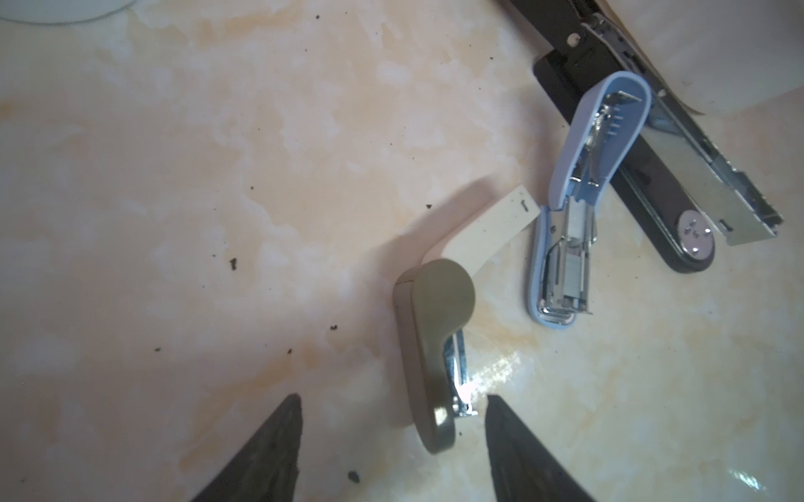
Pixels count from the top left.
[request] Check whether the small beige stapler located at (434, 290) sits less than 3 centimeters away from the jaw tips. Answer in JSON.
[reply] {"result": false}
